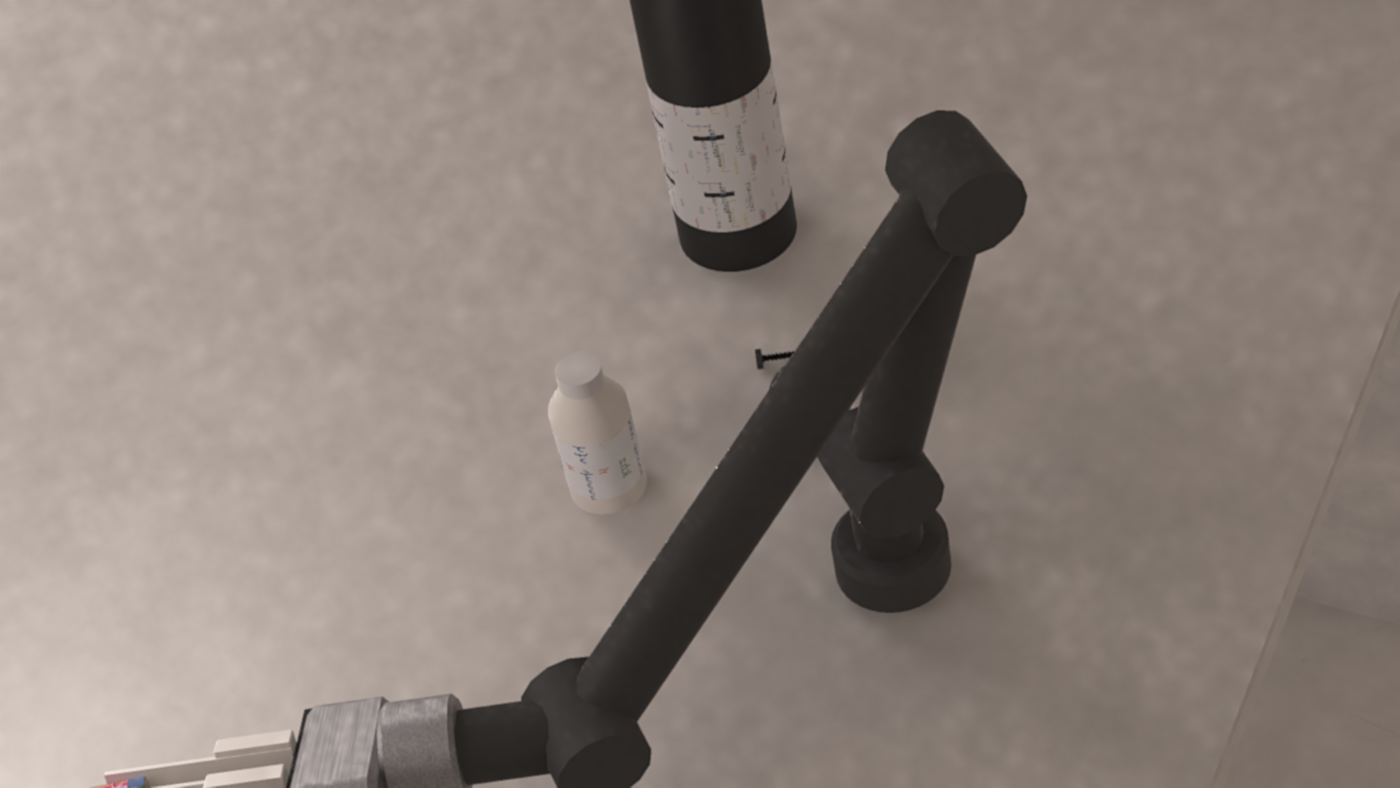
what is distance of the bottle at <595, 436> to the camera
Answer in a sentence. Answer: It's about 1.52 meters away.
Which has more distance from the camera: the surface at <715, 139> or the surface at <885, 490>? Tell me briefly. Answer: The surface at <715, 139>.
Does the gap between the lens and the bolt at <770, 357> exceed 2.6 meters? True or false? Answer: False.
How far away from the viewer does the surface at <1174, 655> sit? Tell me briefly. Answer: Close to 1.43 meters.
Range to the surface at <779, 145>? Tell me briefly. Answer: Somewhere near 1.66 meters.
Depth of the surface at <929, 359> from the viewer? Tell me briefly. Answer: 1.35 meters from the camera.
